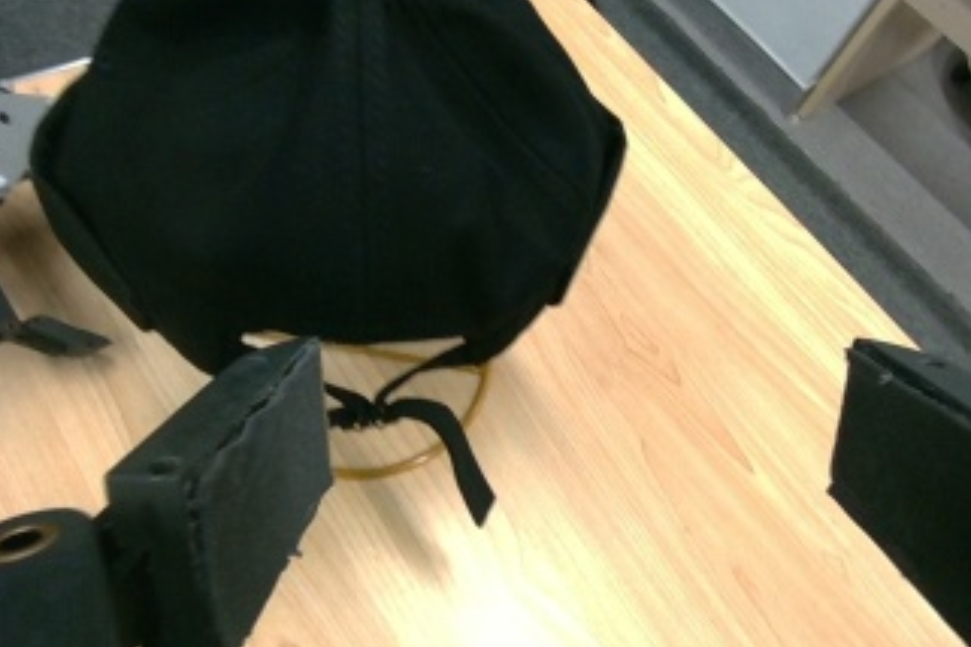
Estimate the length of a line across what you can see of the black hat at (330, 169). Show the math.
Real size: about 20.5 cm
Opposite edges: (34, 169), (618, 169)
Size in the image = 618 - 34 = 584 px
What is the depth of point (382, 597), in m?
0.342
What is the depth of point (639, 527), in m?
0.389
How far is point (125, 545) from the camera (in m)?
0.062
